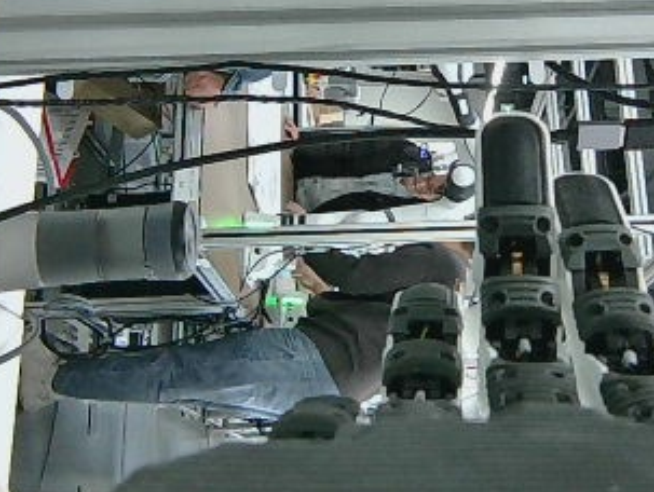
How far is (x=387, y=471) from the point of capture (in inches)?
3.78

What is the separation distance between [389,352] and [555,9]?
29.8 cm

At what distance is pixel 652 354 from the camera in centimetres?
19.5

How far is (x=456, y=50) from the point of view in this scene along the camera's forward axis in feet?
1.54

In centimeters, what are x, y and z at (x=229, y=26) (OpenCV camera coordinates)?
(-4.6, -10.3, 47.2)

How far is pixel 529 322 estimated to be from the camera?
205mm

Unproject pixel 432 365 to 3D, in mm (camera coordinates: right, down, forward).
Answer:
(22, 24, 205)

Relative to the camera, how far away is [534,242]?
0.729 feet

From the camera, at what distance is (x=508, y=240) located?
0.734ft

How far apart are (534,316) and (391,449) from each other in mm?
110

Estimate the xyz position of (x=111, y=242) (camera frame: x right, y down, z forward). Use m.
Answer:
(-0.190, -0.004, 0.917)

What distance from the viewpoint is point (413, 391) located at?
0.698 ft

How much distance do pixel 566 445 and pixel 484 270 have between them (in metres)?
0.13

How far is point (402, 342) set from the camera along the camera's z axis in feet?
0.70

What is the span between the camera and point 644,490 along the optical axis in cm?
9.0
